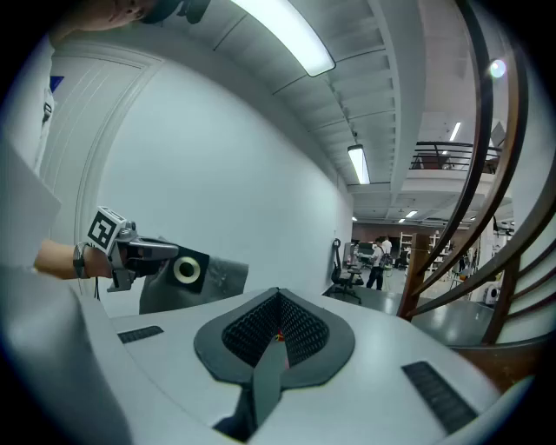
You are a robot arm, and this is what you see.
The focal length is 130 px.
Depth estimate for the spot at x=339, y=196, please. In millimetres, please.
2626 millimetres.
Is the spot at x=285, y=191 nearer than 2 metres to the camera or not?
Yes.
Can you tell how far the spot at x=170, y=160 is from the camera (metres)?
0.516 metres.
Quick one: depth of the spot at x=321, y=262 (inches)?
79.5 inches.
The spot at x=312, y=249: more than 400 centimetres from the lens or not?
No.
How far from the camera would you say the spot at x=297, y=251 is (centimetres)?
145.6 centimetres.
